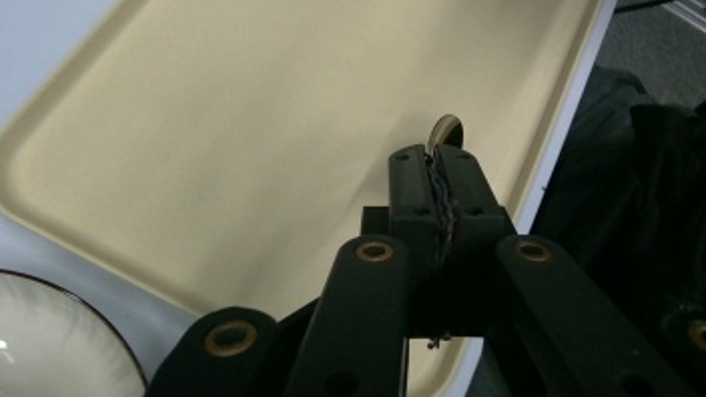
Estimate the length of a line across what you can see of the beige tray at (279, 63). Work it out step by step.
Actual size ≈ 31.1 cm
Opposite edges: (15, 122), (550, 122)
Size in pixels = 550 - 15 = 535 px
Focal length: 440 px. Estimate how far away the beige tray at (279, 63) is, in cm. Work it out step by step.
Distance from the camera = focal length * actual size / size in pixels = 440 * 31.1 / 535 = 25.6 cm
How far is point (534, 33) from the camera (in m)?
0.32
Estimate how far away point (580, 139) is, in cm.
36.5
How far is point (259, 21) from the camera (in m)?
0.28
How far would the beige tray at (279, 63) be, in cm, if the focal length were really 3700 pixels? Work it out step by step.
Distance from the camera = focal length * actual size / size in pixels = 3700 * 31.1 / 535 = 215.1 cm
